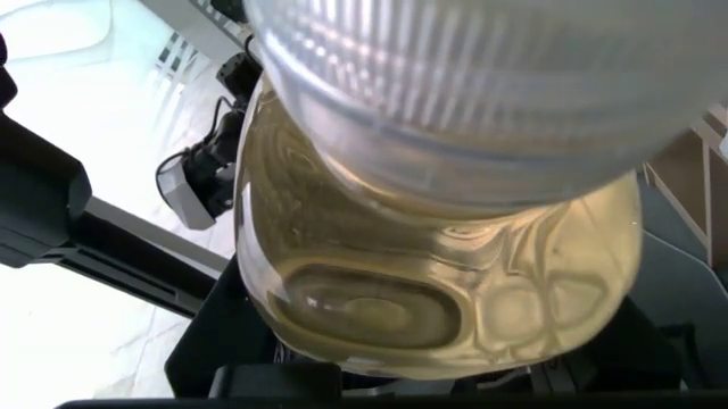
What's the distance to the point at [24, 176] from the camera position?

222 mm

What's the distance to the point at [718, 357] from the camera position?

799 mm

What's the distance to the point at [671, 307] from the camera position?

892 mm

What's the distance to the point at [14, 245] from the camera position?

244 mm

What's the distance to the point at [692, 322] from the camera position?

854 mm

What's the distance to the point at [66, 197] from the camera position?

238 mm

